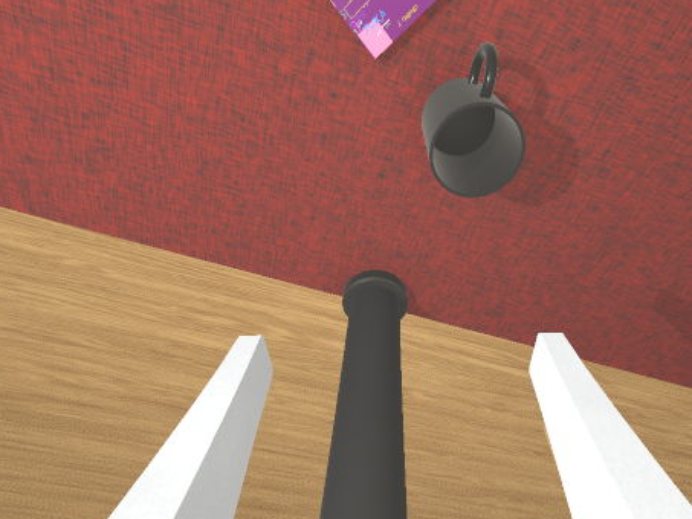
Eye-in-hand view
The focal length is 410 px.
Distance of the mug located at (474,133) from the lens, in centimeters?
Its depth is about 43.3 centimeters.
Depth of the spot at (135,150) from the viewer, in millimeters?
It's about 492 millimeters away.
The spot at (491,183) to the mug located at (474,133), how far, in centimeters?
Around 9.7 centimeters, point to point.
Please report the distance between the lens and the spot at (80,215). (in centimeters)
54.4 centimeters.
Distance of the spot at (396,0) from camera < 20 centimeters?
nope
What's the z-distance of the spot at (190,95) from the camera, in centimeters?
Roughly 45.3 centimeters from the viewpoint.
